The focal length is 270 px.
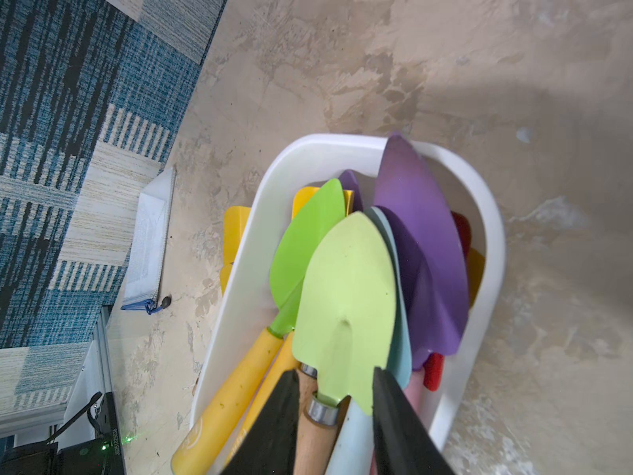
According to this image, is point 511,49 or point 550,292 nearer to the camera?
point 550,292

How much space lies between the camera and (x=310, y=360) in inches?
6.48

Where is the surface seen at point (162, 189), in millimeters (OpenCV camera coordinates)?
(-289, -86, 527)

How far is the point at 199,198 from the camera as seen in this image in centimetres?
42.4

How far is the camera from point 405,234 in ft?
0.430

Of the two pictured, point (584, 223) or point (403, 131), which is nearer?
point (584, 223)

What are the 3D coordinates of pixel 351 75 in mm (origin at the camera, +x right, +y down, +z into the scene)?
(34, -144, 252)

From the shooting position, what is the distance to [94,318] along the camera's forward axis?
0.691 m

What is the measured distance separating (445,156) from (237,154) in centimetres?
31.3

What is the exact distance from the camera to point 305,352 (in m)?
0.168

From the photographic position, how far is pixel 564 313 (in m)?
0.126

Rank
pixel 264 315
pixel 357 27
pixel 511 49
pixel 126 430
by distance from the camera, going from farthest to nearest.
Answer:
pixel 126 430 → pixel 357 27 → pixel 264 315 → pixel 511 49

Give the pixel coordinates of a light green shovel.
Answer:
(349,296)

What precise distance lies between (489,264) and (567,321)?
74 millimetres

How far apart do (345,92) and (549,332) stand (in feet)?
0.764

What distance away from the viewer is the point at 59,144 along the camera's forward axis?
50.9 cm

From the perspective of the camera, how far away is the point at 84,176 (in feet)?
1.806

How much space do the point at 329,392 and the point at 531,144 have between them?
17.7 cm
